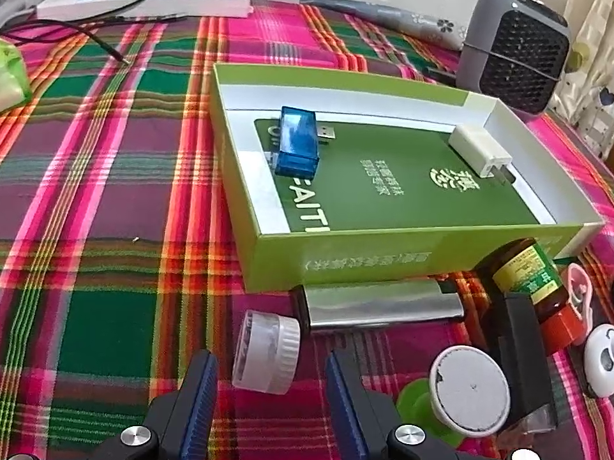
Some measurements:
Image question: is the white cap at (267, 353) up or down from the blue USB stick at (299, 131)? down
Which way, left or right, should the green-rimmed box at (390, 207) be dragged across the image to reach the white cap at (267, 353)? left
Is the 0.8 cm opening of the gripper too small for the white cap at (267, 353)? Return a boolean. true
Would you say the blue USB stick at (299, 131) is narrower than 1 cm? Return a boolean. false
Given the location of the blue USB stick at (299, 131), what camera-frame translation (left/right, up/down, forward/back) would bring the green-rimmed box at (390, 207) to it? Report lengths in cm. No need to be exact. 5 cm left; 4 cm up; 1 cm forward
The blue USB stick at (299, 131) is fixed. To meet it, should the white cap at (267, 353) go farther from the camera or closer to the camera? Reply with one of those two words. farther
